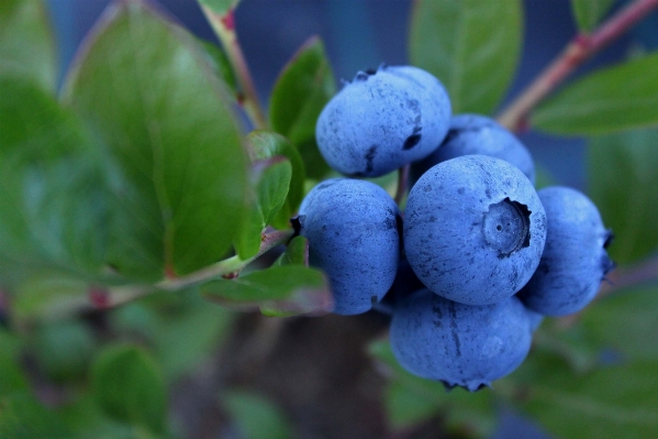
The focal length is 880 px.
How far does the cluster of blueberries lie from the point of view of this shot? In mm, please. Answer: The cluster of blueberries appears at a camera distance of 83 millimetres.
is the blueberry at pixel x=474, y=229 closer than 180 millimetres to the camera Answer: Yep
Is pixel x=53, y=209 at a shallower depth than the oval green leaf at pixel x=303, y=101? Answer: Yep
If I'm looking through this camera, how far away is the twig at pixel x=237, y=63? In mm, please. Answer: The image puts the twig at pixel x=237, y=63 at a depth of 110 millimetres.
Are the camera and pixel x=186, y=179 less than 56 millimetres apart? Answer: Nope
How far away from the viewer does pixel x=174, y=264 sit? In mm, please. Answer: The depth at pixel x=174, y=264 is 89 millimetres.
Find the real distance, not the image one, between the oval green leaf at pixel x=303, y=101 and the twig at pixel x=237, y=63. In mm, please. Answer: The oval green leaf at pixel x=303, y=101 and the twig at pixel x=237, y=63 sit about 10 millimetres from each other.
